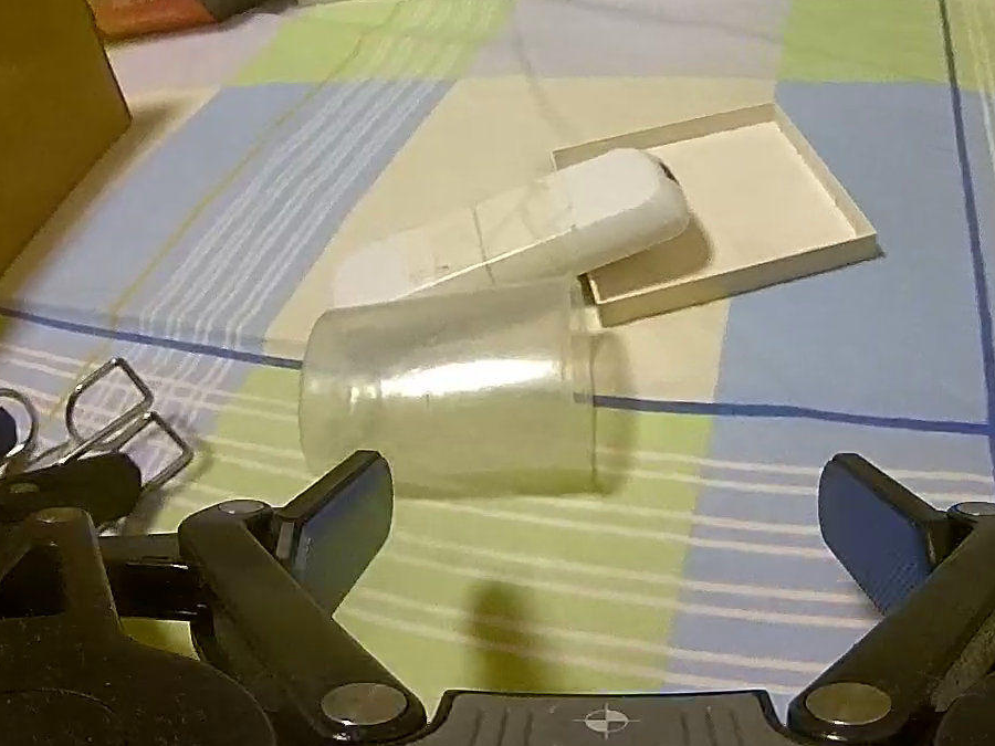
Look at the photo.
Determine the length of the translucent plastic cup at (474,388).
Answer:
7.4 centimetres
